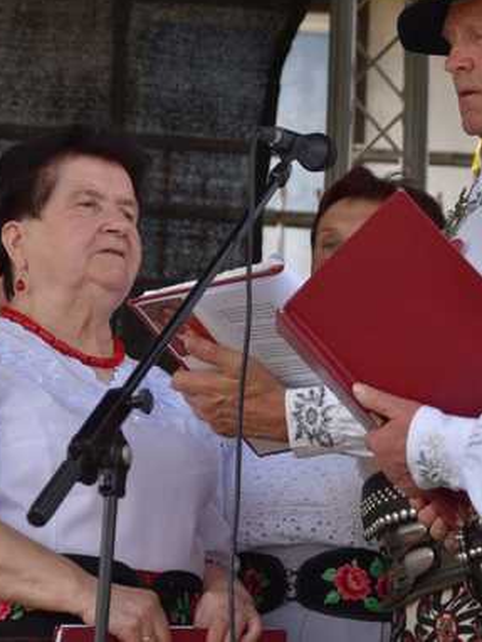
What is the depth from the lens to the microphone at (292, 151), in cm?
270.5
